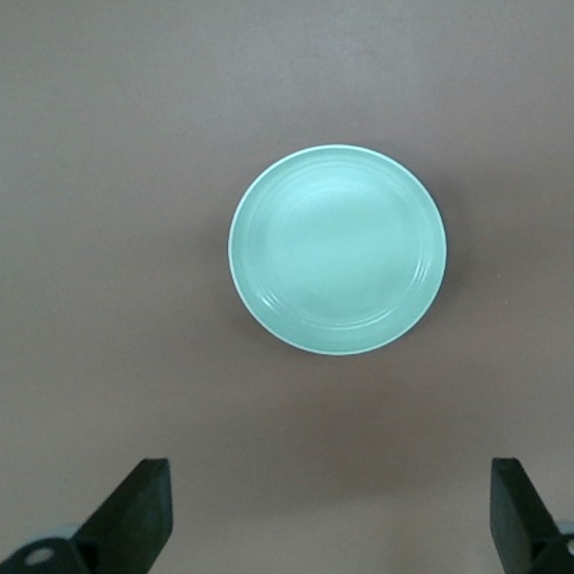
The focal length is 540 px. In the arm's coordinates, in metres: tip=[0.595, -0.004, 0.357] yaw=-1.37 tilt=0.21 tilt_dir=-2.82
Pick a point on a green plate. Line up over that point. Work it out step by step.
Green plate: pixel (336, 238)
Going straight down, the gripper lands at: (345, 219)
Gap right in the picture: about -0.009 m
Gap up in the picture: about -0.018 m
Picture right, in the arm's axes = (cos(yaw), sin(yaw)) = (cos(-1.37), sin(-1.37)) = (0.199, -0.980)
Picture up, in the arm's axes = (-sin(yaw), cos(yaw)) = (0.980, 0.199)
Move = gap right * picture right + gap up * picture up = -0.009 * (0.199, -0.980) + (-0.018) * (0.980, 0.199) = (-0.019, 0.005) m
Goal = tip + move = (0.595, -0.004) + (-0.019, 0.005) = (0.576, 0.001) m
Distance to move = sqrt((-0.019)^2 + 0.005^2) = 0.01965 m
Lined up to begin with (within 0.02 m)? 0.01965 < 0.02, so yes
